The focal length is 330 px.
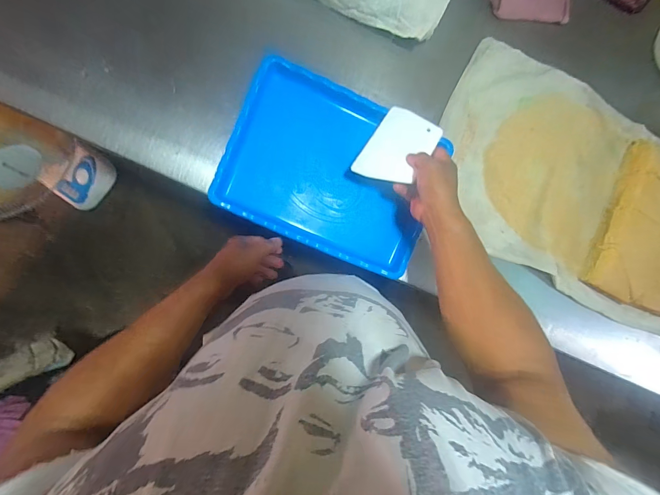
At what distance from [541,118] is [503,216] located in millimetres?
214

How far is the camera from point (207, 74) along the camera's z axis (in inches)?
23.29

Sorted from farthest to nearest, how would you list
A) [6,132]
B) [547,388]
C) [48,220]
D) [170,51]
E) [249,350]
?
[48,220] > [6,132] > [170,51] > [547,388] > [249,350]

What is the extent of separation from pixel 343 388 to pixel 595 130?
80.1 centimetres

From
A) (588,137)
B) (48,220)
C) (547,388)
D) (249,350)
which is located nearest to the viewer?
(249,350)

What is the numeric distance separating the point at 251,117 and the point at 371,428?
52.4 cm

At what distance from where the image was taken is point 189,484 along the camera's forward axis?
0.17 metres

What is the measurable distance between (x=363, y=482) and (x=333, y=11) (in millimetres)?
717

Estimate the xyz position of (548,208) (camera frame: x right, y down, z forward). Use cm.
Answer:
(45.7, -8.1, 68.8)

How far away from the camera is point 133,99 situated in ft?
1.87

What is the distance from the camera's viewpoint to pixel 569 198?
0.70 m

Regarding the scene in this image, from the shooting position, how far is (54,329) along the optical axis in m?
1.48

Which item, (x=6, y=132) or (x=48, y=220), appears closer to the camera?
(x=6, y=132)

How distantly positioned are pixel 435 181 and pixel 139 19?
22.19 inches

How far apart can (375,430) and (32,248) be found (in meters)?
1.75

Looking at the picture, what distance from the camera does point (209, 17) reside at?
0.58 metres

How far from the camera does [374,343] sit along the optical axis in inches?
13.33

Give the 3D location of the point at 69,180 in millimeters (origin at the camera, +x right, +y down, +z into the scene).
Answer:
(-1035, -266, 1305)

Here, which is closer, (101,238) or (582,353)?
(582,353)

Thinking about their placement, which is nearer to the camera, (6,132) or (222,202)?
(222,202)

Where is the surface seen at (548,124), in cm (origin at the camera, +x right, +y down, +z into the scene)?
(45.3, -25.4, 67.9)

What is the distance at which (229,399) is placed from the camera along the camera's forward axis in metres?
0.23

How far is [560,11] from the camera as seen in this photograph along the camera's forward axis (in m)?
0.69
